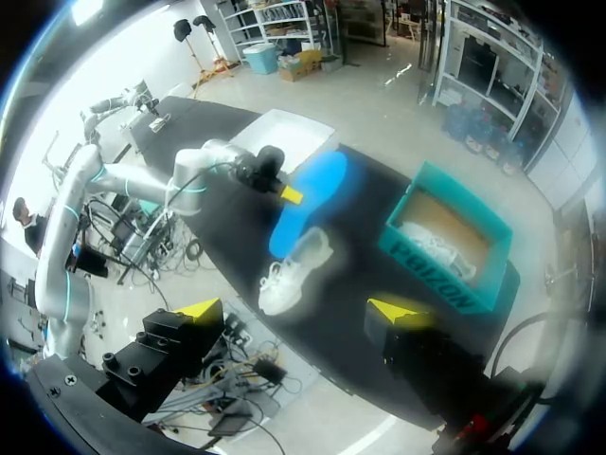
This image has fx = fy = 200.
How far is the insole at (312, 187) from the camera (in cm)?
43.1
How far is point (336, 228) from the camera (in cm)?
64.0
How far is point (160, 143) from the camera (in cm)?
119.0
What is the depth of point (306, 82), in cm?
252.8
